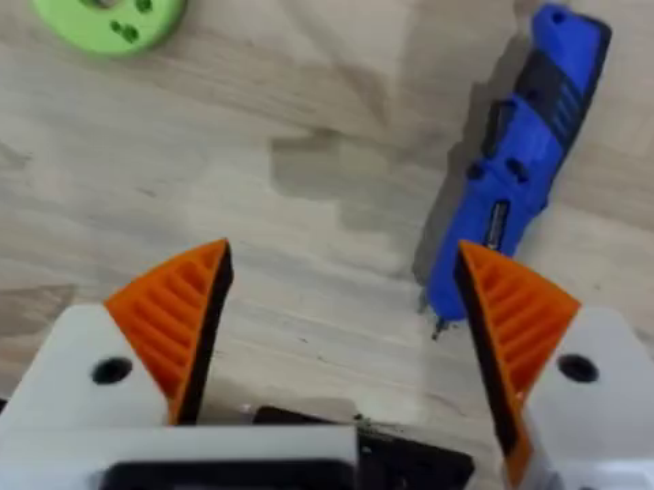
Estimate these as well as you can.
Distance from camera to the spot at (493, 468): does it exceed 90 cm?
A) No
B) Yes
A) No
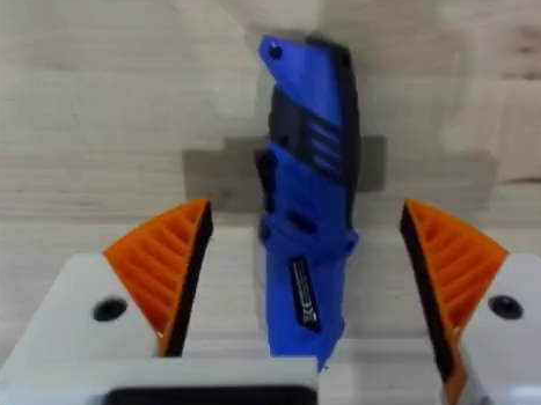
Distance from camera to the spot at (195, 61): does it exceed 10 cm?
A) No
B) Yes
B) Yes
